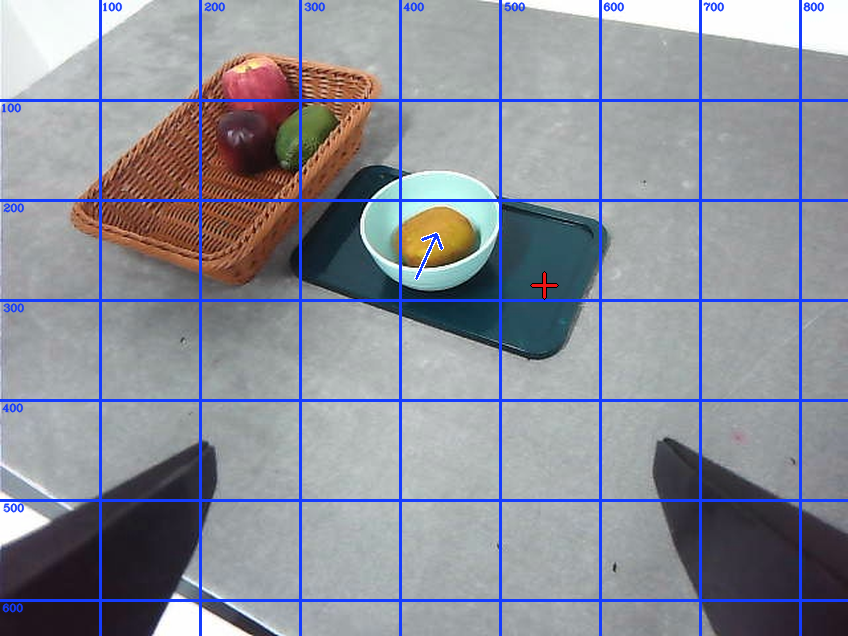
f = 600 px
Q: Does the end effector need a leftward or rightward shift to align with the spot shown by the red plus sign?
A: Right.
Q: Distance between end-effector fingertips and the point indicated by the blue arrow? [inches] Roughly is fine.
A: 16in.
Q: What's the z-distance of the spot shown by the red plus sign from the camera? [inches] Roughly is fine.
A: 21in.
